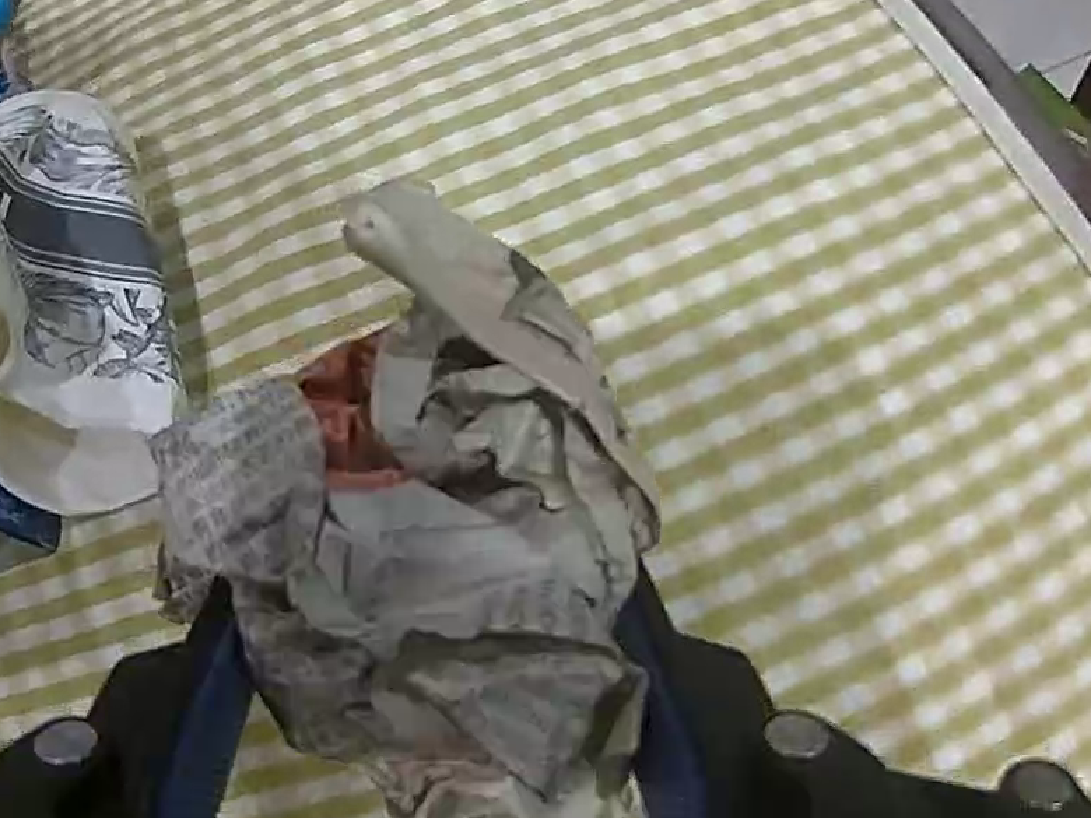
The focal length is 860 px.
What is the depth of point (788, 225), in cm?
17.6
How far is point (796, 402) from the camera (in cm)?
16.2
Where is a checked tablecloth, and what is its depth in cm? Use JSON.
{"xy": [719, 153], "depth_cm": 18.7}
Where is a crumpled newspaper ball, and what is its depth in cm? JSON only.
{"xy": [438, 485], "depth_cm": 9.7}
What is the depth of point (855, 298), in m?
0.17
